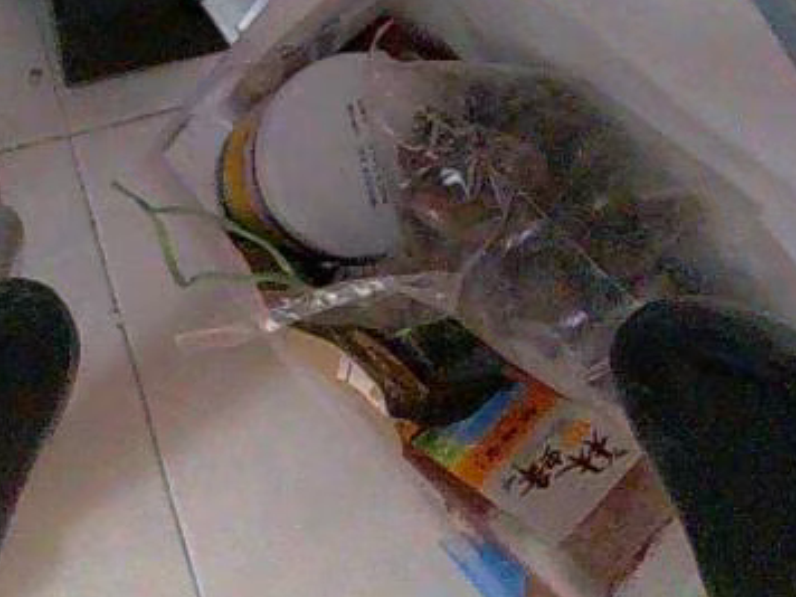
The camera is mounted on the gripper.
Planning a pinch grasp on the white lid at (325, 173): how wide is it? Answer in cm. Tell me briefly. In reality, the white lid at (325, 173) is 5.6 cm wide.
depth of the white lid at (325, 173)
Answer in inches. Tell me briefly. The white lid at (325, 173) sits 14.0 in from the camera.
